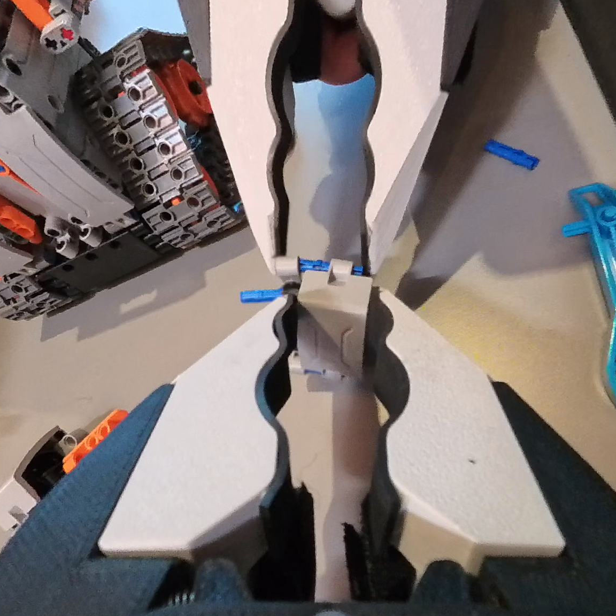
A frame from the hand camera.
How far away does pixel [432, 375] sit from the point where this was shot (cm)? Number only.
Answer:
9.3
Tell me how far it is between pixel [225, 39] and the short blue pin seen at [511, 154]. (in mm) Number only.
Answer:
119
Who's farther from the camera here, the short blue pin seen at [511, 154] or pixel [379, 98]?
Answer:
short blue pin seen at [511, 154]
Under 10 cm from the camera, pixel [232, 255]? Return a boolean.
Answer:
false
